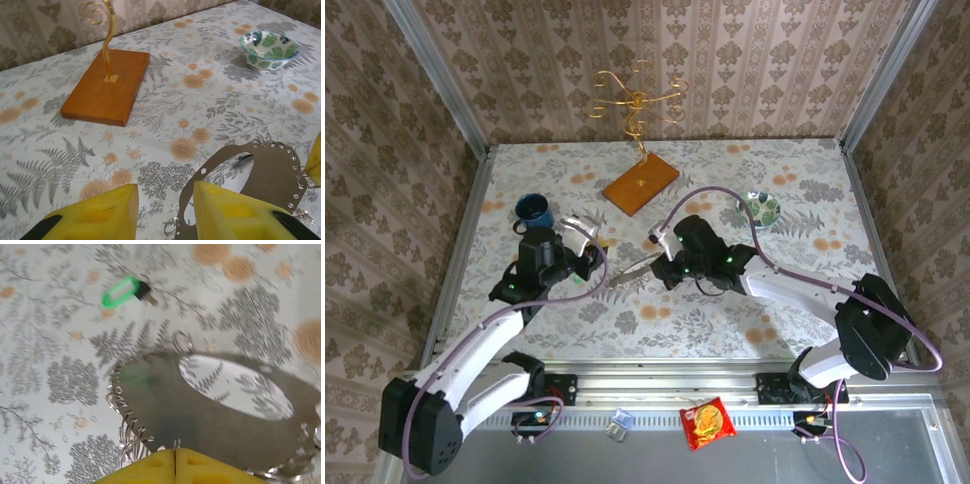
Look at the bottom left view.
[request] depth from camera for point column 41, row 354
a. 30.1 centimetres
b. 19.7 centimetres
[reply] a
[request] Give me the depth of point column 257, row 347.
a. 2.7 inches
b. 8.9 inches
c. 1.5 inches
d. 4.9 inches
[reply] b
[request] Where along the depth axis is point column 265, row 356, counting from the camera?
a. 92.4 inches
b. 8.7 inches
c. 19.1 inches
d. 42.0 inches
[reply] b
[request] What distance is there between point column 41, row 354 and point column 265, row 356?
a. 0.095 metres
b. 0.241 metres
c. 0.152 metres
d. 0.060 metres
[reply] b
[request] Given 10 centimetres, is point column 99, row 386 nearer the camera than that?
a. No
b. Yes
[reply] a
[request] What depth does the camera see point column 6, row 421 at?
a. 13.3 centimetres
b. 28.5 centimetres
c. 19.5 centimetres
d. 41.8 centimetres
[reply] b
